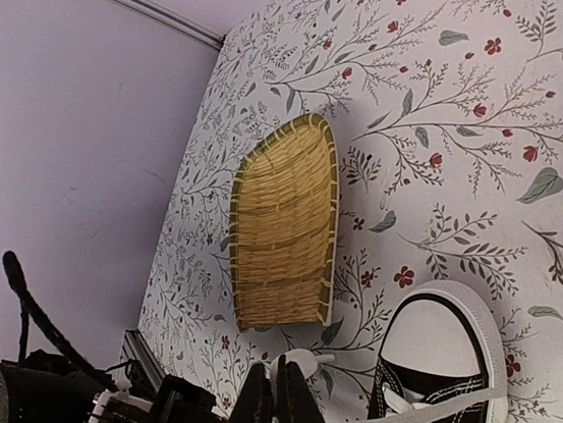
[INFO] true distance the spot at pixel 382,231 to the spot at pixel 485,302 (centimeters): 10.6
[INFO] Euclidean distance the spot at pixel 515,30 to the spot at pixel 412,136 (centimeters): 13.0
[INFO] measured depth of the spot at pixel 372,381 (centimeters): 24.3
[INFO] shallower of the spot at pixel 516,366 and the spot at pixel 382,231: spot at pixel 516,366
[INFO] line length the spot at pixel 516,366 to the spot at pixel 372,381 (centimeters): 11.3
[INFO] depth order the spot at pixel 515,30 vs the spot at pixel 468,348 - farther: spot at pixel 515,30
